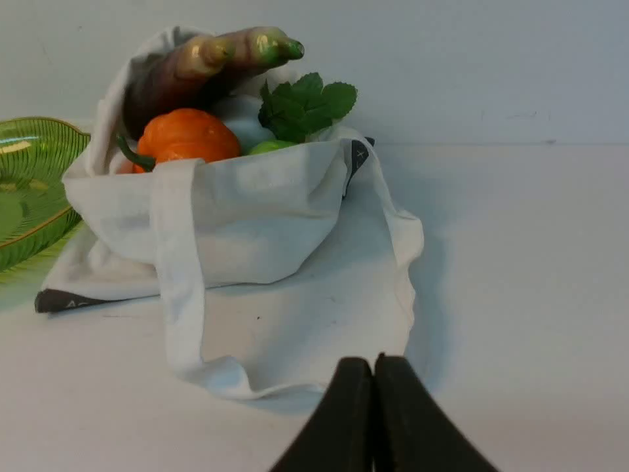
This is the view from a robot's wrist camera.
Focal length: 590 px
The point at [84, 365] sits 0.35 m from the camera.
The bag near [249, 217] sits 0.36 m from the camera.
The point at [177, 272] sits 0.29 m from the camera.
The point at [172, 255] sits 0.29 m from the camera.
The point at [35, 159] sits 0.53 m from the camera.
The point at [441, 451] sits 0.08 m from the camera.
